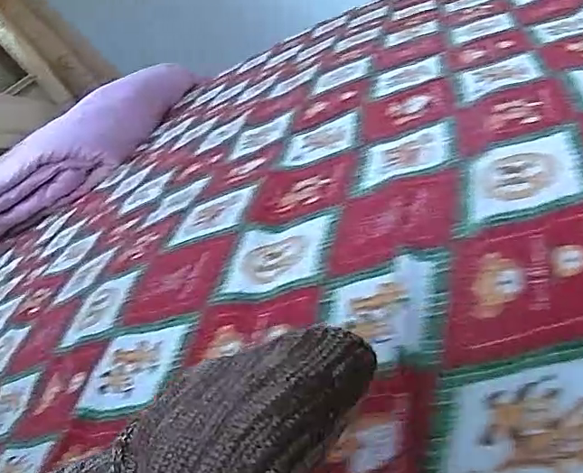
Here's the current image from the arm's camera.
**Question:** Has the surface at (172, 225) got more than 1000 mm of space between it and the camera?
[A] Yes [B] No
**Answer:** B

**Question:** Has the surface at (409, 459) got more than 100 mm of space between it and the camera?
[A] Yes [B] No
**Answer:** A

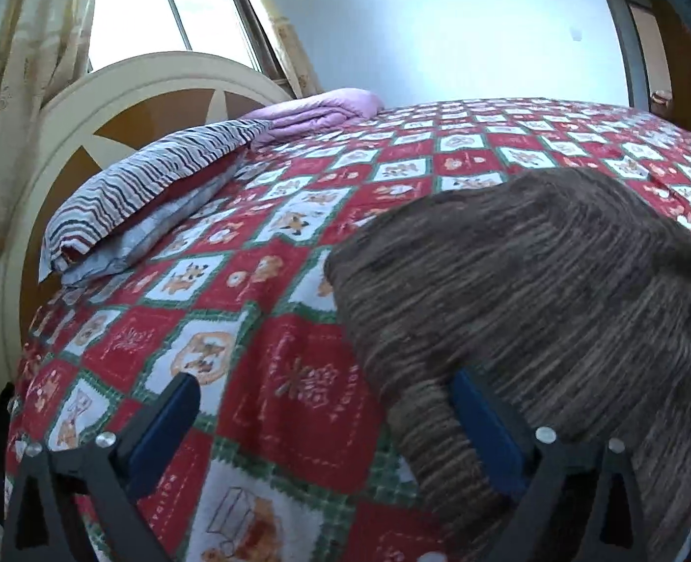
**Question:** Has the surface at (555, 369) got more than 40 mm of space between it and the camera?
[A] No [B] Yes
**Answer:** B

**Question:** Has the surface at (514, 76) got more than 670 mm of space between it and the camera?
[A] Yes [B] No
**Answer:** A

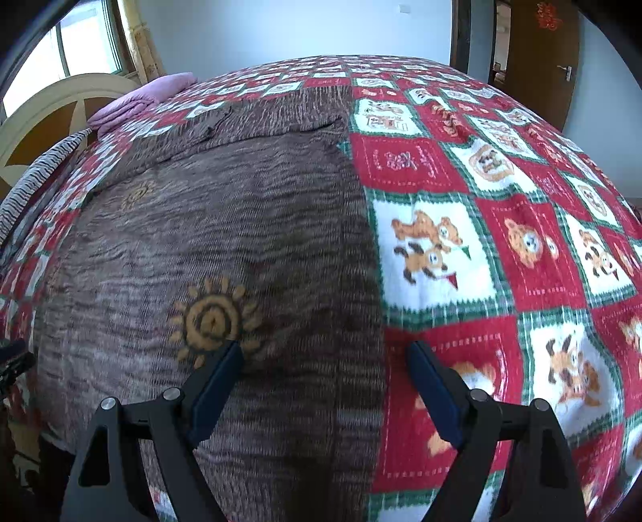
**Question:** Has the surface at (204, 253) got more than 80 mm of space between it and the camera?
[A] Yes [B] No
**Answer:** A

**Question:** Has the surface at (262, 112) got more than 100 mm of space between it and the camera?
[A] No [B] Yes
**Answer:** B

